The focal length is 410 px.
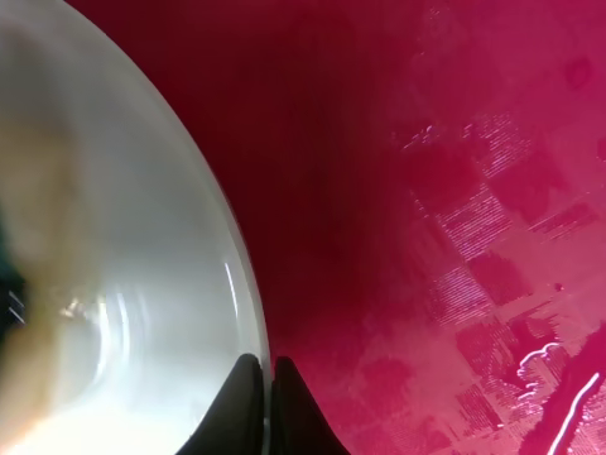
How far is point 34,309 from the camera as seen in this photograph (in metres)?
0.108

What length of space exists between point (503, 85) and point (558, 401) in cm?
6.9

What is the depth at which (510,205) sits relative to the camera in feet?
0.291

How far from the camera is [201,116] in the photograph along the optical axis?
99mm

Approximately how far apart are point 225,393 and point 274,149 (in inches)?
2.14

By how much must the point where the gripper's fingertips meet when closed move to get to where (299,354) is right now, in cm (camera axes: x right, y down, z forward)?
(0.8, -0.2, 1.2)

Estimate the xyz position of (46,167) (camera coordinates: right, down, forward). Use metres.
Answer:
(-0.069, -0.016, 0.103)

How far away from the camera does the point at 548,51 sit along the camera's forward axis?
0.267 ft

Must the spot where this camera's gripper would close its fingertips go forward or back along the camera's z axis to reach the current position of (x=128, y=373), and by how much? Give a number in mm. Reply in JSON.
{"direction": "forward", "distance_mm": 18}

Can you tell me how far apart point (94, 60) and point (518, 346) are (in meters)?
0.121

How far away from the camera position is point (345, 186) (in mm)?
95

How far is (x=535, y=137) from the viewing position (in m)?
0.085

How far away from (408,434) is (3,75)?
14.0 centimetres

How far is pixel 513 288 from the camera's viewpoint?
92 mm

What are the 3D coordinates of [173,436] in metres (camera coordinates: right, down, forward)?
(-0.038, 0.061, 0.117)

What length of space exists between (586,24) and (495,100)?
19 mm

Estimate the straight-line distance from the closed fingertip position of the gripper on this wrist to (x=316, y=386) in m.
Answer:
0.020

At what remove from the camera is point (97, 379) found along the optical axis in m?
0.114

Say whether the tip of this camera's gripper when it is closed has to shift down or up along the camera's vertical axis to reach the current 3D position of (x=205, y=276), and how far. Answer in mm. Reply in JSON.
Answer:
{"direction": "up", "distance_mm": 22}

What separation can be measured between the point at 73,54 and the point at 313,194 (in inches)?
2.75

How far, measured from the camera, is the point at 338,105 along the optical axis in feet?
0.300

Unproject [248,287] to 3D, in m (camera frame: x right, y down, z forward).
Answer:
(-0.014, 0.015, 0.104)
